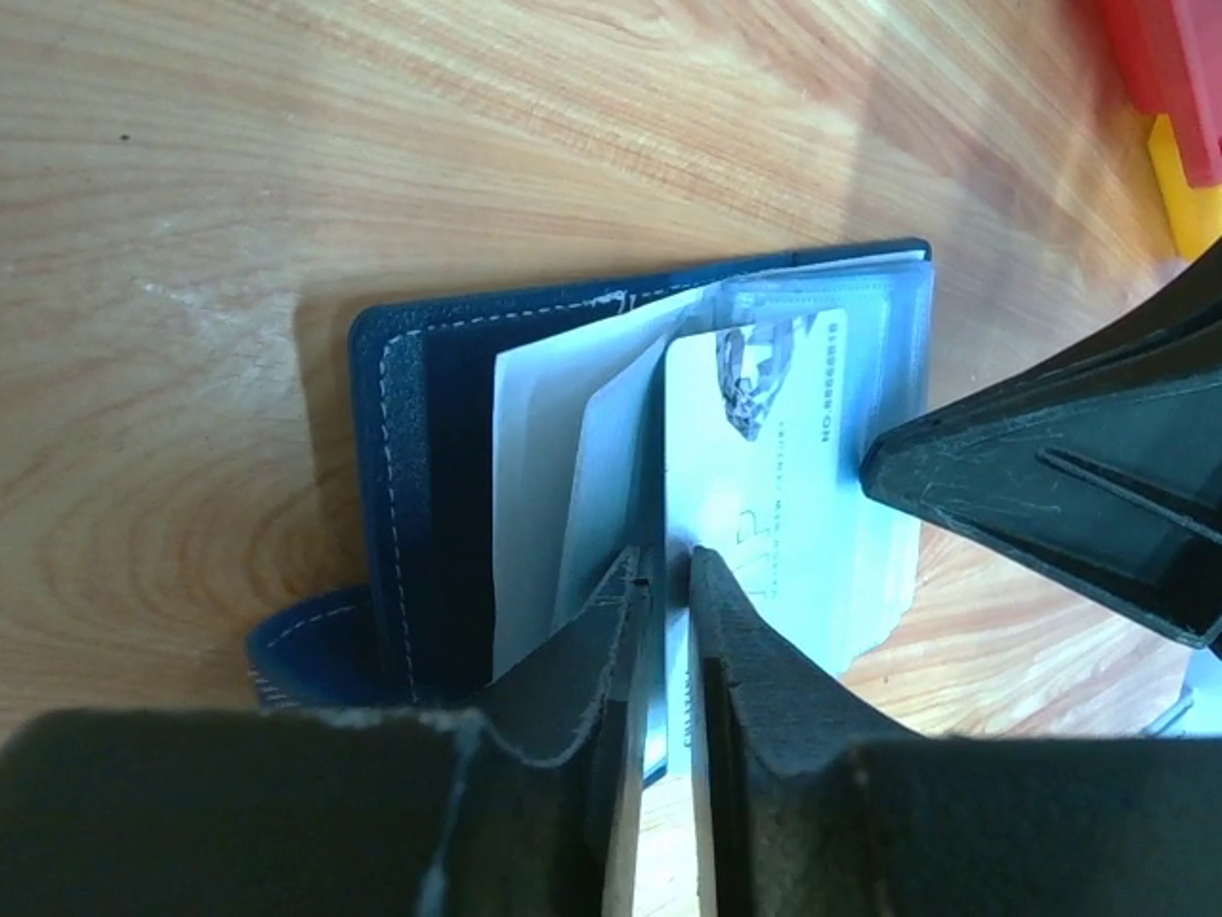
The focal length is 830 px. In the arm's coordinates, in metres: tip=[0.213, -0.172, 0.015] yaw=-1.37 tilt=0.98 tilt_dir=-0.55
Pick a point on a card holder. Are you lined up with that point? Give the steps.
Card holder: at (382, 644)
Spot straight below the gripper: (667, 562)
Gap right in the image ~ -0.052 m
Gap up in the image ~ -0.001 m
Image right, in the arm's axes = (cos(yaw), sin(yaw)) = (cos(-1.37), sin(-1.37)) = (0.199, -0.980)
Image up, in the arm's axes = (-sin(yaw), cos(yaw)) = (0.980, 0.199)
Move = gap right * image right + gap up * image up = -0.052 * (0.199, -0.980) + (-0.001) * (0.980, 0.199) = (-0.011, 0.051) m
Target = tip + move = (0.213, -0.172) + (-0.011, 0.051) = (0.202, -0.121) m
Distance to move = sqrt((-0.011)**2 + 0.051**2) = 0.052 m
Lined up (within 0.02 m)? 0.052 >= 0.02, so no
